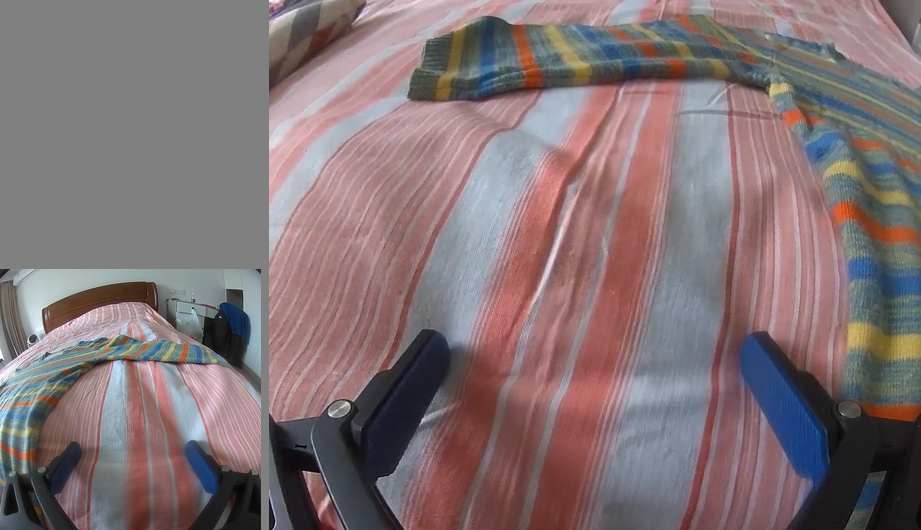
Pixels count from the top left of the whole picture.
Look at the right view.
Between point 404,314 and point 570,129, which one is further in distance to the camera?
point 570,129

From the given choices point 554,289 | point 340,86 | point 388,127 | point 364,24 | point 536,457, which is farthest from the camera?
point 364,24

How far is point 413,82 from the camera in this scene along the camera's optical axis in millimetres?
174

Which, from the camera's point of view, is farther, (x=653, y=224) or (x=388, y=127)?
(x=388, y=127)

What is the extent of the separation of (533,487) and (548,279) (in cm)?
6.2

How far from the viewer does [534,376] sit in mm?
92

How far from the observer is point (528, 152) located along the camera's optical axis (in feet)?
0.46

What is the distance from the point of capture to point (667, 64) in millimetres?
190

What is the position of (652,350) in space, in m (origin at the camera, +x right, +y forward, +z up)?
(0.016, 0.096, -0.024)

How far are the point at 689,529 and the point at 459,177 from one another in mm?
147

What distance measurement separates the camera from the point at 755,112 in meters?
0.17

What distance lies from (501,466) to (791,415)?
7.5 cm

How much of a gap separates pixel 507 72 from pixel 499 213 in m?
0.12

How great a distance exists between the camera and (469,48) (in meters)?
0.20

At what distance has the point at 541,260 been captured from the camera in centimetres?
11.0

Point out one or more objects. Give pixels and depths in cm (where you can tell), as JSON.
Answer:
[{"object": "bed", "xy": [541, 213], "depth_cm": 12.1}, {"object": "patterned cushion", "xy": [283, 42]}]

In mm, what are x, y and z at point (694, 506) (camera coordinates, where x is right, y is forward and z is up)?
(27, 75, -66)

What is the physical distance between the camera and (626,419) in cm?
8.7
